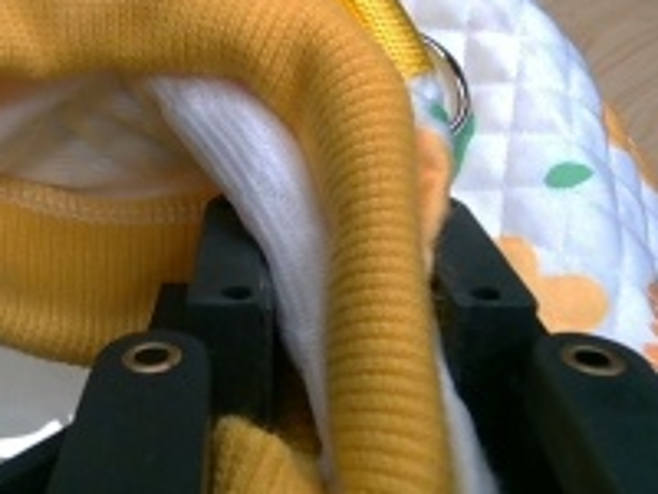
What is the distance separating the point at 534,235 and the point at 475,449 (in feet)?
0.123

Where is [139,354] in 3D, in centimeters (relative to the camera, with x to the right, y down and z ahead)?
(-1.9, 1.1, 7.2)

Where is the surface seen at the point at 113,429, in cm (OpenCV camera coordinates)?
(-1.9, 1.6, 6.1)

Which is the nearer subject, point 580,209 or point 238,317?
point 238,317

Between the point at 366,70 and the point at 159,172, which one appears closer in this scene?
the point at 366,70

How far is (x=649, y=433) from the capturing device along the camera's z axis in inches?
2.55

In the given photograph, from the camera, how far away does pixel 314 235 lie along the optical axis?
0.273ft

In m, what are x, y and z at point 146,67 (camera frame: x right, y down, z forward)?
(-0.022, -0.022, 0.085)

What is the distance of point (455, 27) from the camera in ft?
0.415

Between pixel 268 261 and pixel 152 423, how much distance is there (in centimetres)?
2.9

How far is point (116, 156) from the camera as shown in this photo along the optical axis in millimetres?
97

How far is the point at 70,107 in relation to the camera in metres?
0.091

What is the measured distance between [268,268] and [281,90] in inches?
0.83

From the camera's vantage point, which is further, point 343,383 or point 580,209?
point 580,209

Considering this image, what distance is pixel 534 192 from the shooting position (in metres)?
0.109

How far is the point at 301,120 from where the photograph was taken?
8.4 cm

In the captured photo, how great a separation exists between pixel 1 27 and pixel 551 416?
7.3cm

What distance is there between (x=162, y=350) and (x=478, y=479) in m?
0.035

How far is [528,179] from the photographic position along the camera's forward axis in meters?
0.111

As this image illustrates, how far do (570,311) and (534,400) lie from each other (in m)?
0.028

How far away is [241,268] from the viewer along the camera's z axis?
83 millimetres
